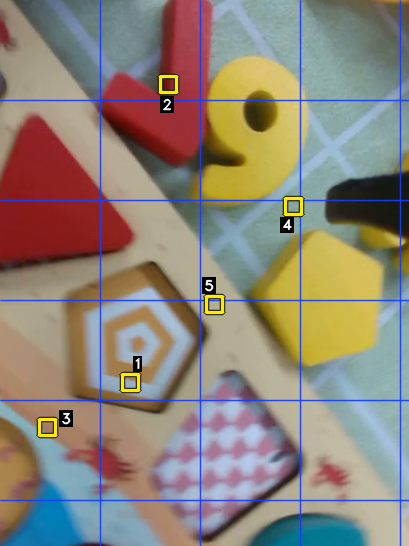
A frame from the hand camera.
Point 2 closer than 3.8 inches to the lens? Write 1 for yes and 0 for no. 0
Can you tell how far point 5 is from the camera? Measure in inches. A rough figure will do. Approximately 6 inches
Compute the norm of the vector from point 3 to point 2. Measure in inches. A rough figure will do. Approximately 3 inches
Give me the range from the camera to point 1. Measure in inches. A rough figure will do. Approximately 6 inches
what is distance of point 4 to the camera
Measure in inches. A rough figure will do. Approximately 7 inches
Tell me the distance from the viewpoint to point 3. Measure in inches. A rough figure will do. Approximately 6 inches
